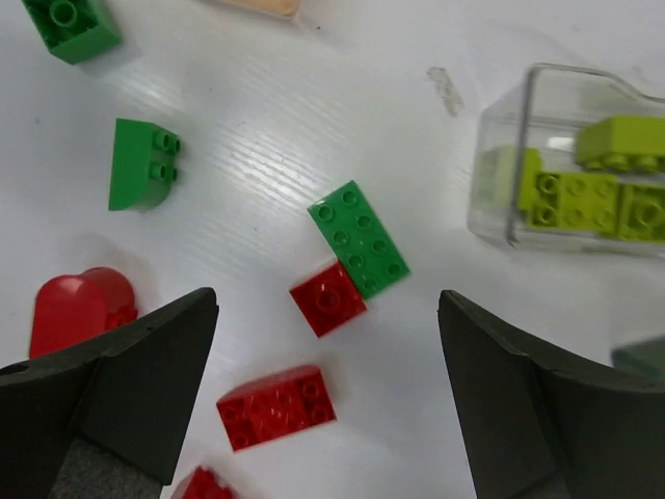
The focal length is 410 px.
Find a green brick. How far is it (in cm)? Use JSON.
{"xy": [621, 142], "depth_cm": 20.6}
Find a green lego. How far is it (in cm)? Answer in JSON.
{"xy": [351, 229], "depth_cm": 23.2}
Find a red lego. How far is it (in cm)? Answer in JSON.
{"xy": [281, 404], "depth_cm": 22.8}
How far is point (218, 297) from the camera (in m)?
0.243
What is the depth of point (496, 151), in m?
0.238
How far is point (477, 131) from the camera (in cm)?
23.8
